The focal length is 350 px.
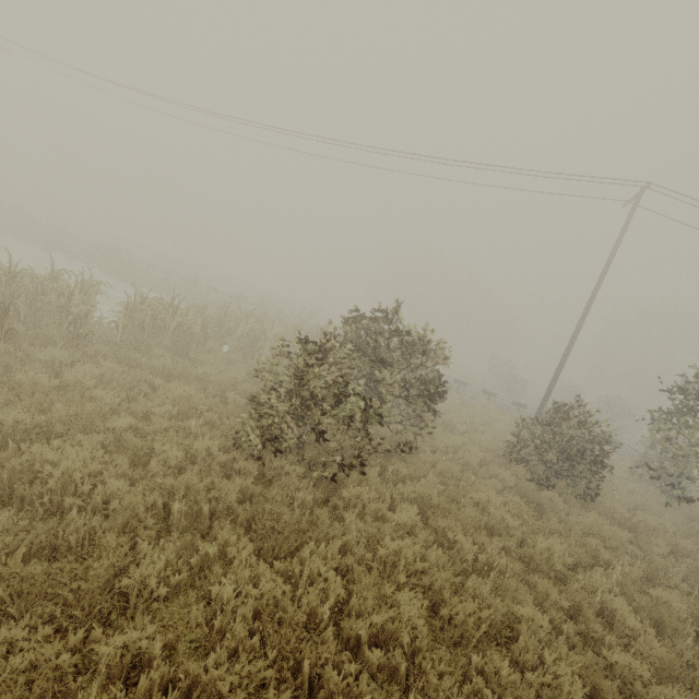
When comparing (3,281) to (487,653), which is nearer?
(487,653)

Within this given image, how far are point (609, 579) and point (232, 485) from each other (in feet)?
23.0

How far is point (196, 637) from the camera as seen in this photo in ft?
11.1

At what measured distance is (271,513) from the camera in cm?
507

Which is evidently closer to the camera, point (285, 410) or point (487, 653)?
point (487, 653)

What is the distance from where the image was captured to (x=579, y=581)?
20.6 feet

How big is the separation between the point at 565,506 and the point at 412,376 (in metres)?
5.51

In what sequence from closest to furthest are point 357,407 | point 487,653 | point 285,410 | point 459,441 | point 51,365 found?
point 487,653 < point 285,410 < point 357,407 < point 51,365 < point 459,441

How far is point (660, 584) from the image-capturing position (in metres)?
7.14

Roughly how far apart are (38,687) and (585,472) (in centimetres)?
1169

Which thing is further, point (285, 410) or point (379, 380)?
point (379, 380)

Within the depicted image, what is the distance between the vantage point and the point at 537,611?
4.86 m

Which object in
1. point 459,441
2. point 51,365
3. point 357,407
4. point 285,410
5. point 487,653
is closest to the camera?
point 487,653

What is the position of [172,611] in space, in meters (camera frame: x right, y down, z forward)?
(-1.81, 2.66, 3.56)

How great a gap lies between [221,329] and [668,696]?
45.7 feet

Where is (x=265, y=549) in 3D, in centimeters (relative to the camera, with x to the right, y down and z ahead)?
(-110, 264, 461)

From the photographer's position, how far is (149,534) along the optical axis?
4082mm
